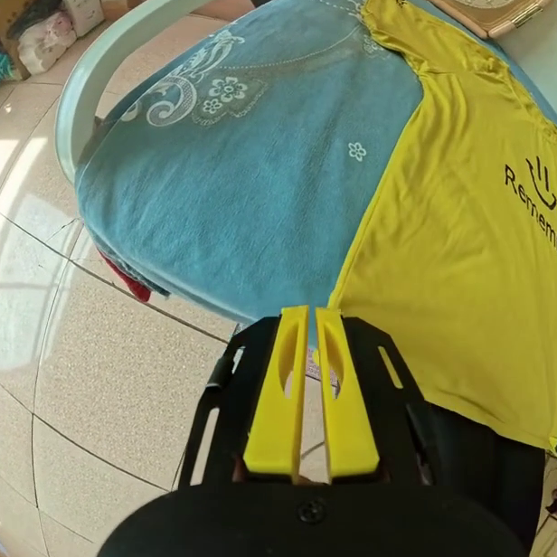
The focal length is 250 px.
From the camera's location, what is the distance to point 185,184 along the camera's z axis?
0.247 meters

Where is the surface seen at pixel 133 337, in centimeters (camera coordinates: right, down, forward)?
(-52.2, 19.1, 81.7)

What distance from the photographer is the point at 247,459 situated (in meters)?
0.057

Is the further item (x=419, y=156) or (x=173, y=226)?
(x=419, y=156)

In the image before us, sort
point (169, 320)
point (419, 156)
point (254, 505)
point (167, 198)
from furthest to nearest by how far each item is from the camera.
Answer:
point (169, 320), point (419, 156), point (167, 198), point (254, 505)

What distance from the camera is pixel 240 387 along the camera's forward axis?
7.9cm

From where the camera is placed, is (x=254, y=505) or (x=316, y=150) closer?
(x=254, y=505)

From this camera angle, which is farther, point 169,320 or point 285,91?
point 169,320

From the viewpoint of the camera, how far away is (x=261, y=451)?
0.191 ft

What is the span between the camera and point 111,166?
0.762 feet

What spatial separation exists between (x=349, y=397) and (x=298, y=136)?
28.0cm

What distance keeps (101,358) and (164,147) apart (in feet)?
2.871

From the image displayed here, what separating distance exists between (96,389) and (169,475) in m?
0.453

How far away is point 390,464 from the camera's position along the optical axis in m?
0.051

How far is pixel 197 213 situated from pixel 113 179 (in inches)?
4.14

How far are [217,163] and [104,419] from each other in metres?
1.040

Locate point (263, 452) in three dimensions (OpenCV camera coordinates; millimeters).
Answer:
(-5, 46, 58)

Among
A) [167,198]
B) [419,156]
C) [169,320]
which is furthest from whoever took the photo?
[169,320]

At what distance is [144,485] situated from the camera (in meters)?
0.773

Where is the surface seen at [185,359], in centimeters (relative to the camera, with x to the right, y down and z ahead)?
(-32.7, 26.9, 82.7)

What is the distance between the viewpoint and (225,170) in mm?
254

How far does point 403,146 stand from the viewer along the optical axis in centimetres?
29.0

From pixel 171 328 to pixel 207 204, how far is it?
696 millimetres
